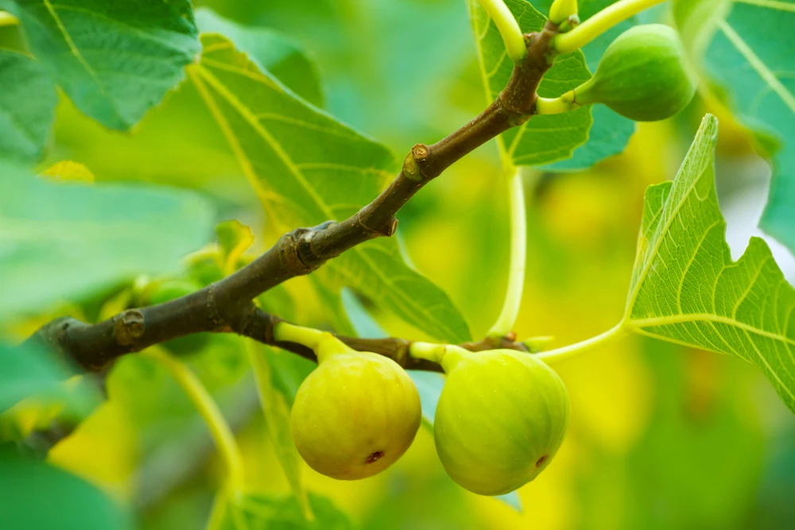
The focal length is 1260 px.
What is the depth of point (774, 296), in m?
0.38
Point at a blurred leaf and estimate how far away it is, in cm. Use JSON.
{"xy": [316, 180], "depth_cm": 50.2}
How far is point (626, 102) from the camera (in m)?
0.38
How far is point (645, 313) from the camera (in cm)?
43.0
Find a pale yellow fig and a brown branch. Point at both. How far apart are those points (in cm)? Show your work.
Pale yellow fig: pixel (498, 419), depth ≈ 38.9 cm
Brown branch: pixel (308, 249), depth ≈ 41.0 cm
Difference across the image ≈ 8.0 cm
Depth difference = 41.0 - 38.9 = 2.1 cm
Straight-line distance = sqrt(difference across the image^2 + depth difference^2) = sqrt(8.0^2 + 2.1^2) = 8.3 cm
